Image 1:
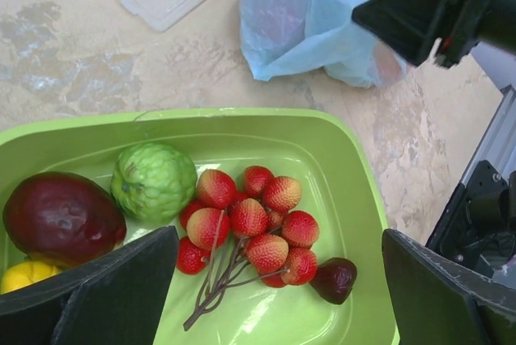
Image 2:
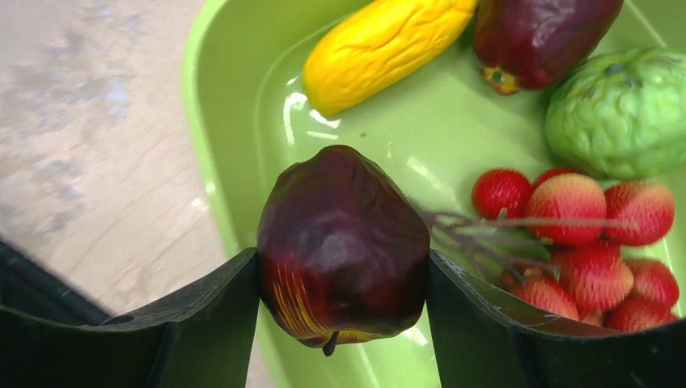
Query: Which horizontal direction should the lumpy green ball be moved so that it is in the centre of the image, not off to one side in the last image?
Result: left
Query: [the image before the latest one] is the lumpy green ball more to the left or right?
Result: left
